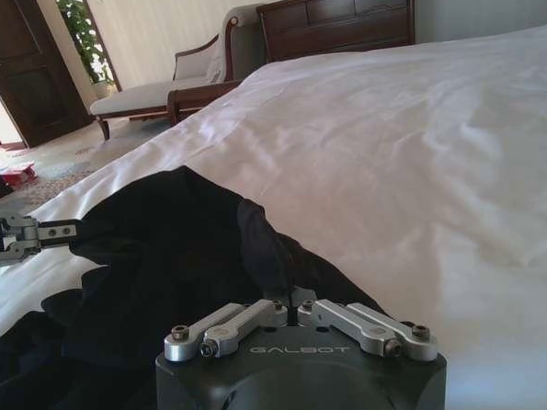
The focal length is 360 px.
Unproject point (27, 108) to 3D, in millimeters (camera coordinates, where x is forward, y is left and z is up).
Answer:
(4095, 2830, 1115)

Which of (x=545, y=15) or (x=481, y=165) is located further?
(x=545, y=15)

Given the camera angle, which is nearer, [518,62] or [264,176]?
[264,176]

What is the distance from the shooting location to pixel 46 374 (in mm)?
245

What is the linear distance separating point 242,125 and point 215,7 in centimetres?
319.2

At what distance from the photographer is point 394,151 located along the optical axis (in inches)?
20.77

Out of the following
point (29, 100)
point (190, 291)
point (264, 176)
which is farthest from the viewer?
point (29, 100)

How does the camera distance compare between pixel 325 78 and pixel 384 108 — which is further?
pixel 325 78

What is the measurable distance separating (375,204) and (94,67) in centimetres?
545.1

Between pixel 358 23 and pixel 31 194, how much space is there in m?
2.770

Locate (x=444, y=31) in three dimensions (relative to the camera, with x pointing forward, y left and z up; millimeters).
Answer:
(2909, -1369, 1390)

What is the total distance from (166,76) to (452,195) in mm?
4082

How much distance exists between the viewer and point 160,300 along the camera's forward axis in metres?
0.282

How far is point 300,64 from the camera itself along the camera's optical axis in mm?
1334

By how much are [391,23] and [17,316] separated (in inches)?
112.57

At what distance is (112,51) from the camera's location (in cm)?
405.9

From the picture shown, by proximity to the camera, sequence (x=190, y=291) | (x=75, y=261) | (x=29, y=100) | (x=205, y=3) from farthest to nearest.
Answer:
(x=29, y=100)
(x=205, y=3)
(x=75, y=261)
(x=190, y=291)

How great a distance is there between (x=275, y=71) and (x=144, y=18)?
10.112 feet

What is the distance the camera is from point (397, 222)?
0.387 meters

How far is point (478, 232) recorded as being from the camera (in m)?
0.350

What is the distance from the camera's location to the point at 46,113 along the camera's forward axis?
14.047 ft

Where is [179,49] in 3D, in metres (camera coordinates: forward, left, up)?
(3.765, 0.979, 1.626)

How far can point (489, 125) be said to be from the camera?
0.518m
